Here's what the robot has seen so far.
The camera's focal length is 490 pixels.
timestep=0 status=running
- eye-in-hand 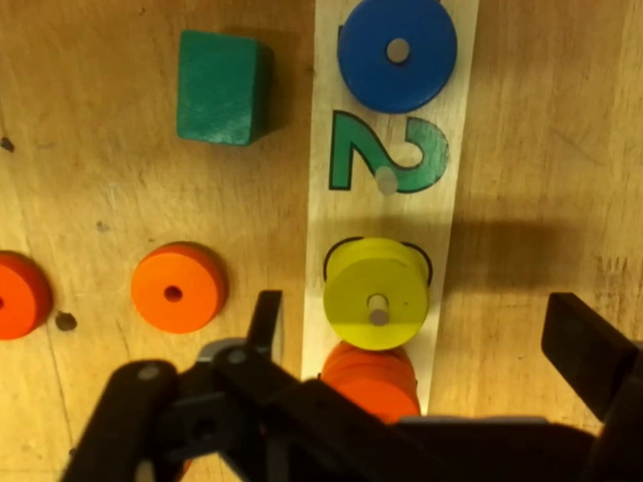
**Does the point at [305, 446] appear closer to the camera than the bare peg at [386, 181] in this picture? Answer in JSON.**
{"answer": true}

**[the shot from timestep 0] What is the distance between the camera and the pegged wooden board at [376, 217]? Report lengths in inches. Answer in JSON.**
{"answer_in": 7.5}

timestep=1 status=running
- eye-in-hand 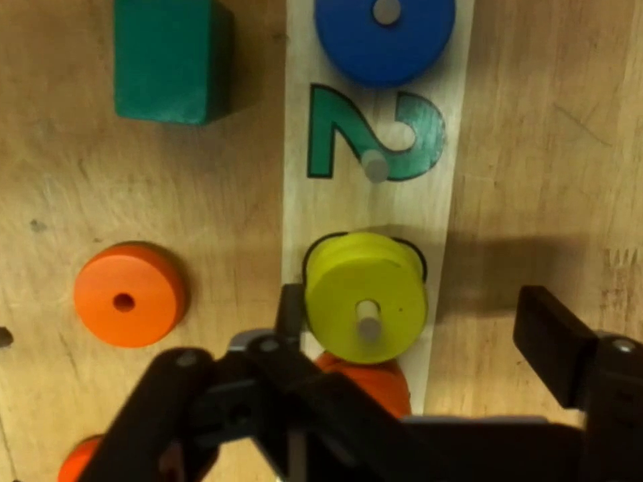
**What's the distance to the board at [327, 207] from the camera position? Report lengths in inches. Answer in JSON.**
{"answer_in": 6.6}

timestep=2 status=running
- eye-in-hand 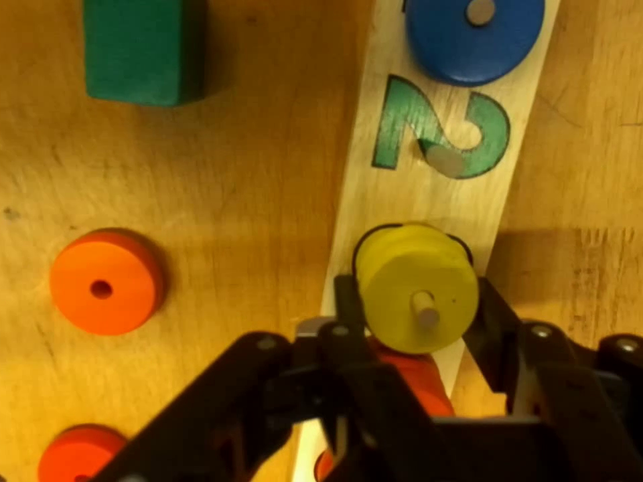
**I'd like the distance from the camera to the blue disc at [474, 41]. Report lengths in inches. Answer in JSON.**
{"answer_in": 5.2}

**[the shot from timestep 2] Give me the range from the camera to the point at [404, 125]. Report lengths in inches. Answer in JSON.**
{"answer_in": 5.9}

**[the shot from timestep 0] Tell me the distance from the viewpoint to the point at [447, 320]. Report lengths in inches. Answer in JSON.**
{"answer_in": 8.0}

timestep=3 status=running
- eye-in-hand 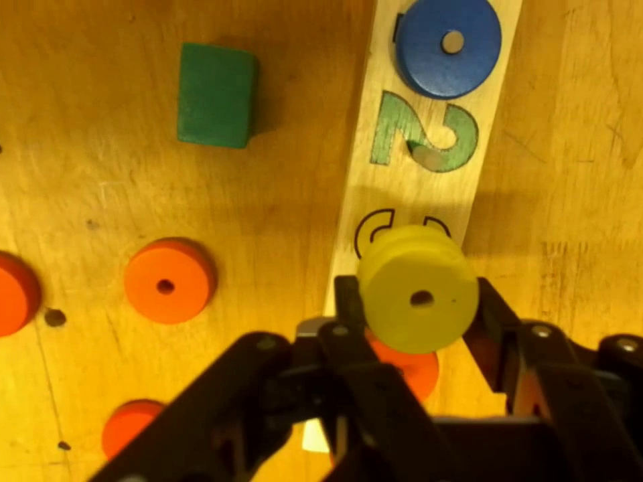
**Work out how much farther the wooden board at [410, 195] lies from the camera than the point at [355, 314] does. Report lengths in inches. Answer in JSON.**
{"answer_in": 1.9}

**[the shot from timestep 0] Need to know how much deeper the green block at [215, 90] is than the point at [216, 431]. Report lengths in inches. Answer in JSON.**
{"answer_in": 1.3}

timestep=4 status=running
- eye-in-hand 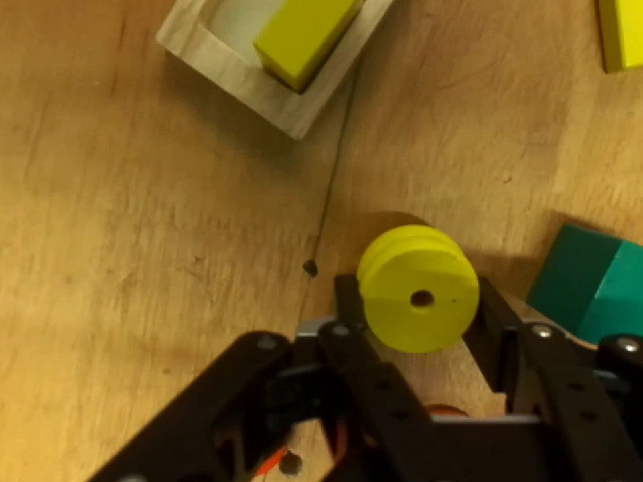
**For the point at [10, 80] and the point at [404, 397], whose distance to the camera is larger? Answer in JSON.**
{"answer": "point at [10, 80]"}

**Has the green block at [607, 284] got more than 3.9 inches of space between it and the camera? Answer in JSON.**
{"answer": true}

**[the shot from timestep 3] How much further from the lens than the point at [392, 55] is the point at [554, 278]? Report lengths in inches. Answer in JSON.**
{"answer_in": 2.2}

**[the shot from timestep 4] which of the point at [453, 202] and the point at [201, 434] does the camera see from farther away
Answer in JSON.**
{"answer": "point at [453, 202]"}

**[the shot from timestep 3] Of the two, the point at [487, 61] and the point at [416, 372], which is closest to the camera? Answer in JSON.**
{"answer": "point at [487, 61]"}

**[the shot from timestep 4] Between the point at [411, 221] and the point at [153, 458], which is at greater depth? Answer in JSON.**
{"answer": "point at [411, 221]"}

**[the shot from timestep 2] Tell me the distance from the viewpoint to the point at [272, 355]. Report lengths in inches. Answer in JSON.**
{"answer_in": 4.5}

